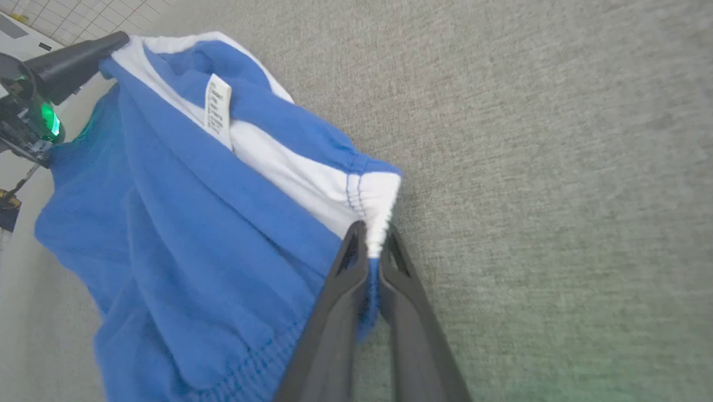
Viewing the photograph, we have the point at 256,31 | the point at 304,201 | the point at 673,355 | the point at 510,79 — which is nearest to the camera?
the point at 673,355

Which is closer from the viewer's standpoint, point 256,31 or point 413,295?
point 413,295

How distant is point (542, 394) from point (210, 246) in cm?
12.5

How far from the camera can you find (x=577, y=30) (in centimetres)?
9.2

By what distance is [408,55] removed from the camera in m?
0.121

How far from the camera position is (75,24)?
34.95 inches

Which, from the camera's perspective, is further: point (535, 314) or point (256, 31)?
point (256, 31)

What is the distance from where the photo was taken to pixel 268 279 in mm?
115

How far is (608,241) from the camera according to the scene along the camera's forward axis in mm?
78

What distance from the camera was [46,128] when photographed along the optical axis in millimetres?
232

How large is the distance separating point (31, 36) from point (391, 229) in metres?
1.409

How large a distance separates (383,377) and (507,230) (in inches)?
2.45

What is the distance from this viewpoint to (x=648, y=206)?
7.5 cm

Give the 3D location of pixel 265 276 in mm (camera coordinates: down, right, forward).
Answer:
(28, -34, 116)

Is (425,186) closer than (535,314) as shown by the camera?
No

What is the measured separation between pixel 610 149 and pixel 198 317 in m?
0.149

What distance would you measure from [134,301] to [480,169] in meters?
0.163

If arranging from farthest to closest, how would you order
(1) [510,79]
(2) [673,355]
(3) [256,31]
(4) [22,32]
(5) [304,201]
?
(4) [22,32] → (3) [256,31] → (5) [304,201] → (1) [510,79] → (2) [673,355]

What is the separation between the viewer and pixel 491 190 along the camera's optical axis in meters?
0.095

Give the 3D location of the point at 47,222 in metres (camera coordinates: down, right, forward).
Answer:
(0.015, -0.207, 0.201)

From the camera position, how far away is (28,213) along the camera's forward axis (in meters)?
0.346

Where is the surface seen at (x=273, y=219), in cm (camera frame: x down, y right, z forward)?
(0.7, -3.2, 12.0)

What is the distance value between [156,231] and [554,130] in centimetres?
16.9
